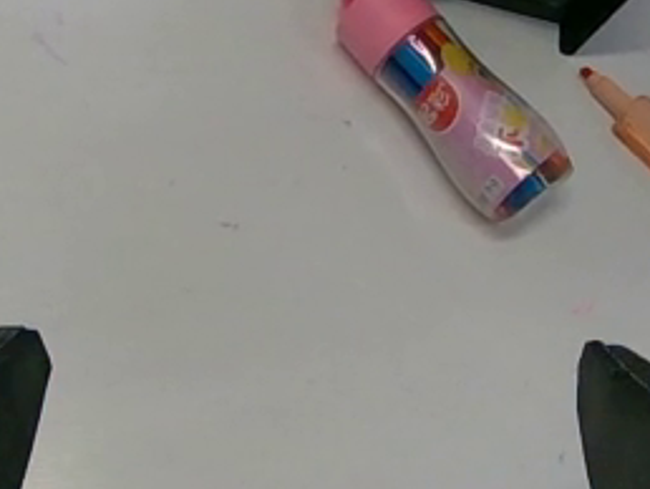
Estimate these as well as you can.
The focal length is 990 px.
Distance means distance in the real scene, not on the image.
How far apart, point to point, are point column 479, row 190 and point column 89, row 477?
20.3 cm
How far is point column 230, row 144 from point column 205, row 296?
7.1 cm
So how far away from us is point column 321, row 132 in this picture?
45.5 cm
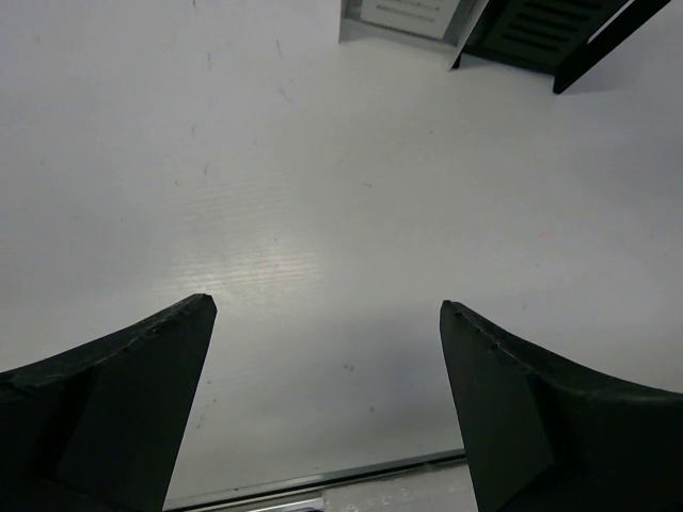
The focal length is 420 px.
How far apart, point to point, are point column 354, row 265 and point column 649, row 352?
27.8 cm
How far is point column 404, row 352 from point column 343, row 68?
26.2 cm
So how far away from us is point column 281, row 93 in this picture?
37.8 cm
